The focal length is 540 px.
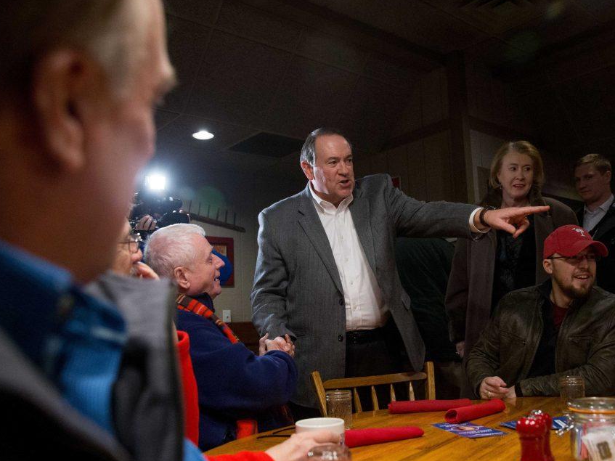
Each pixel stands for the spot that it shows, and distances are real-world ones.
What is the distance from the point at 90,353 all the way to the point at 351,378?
1.64 m

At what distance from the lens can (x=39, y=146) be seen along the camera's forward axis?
441 mm

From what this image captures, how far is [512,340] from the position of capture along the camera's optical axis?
93.5 inches

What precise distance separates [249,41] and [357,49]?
0.90 metres

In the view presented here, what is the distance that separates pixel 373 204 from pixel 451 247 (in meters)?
1.66

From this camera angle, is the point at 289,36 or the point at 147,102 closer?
the point at 147,102

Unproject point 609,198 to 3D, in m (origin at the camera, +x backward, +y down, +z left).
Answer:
(-3.36, -0.21, -1.96)

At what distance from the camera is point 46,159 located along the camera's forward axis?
1.45 ft

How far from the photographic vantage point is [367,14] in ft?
13.1

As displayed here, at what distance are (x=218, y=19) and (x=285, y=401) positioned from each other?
3.00 meters

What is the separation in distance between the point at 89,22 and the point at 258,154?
536 centimetres

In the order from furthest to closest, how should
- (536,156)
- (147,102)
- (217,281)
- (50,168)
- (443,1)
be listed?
(443,1) → (536,156) → (217,281) → (147,102) → (50,168)

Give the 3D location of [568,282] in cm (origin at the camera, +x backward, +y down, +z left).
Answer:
(-229, 23, -116)

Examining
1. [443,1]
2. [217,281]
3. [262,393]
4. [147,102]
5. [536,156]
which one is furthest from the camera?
[443,1]

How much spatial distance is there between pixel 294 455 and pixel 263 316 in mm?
1415

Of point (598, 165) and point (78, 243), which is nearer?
point (78, 243)

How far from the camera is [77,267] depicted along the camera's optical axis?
49 cm

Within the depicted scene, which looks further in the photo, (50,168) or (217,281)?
(217,281)

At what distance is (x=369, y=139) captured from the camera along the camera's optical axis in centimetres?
532

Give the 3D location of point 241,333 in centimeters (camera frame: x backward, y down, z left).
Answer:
(-556, 105, 67)

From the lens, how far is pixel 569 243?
230 centimetres

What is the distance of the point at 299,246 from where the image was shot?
2.61 metres

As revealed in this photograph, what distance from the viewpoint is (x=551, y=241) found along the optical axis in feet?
7.80
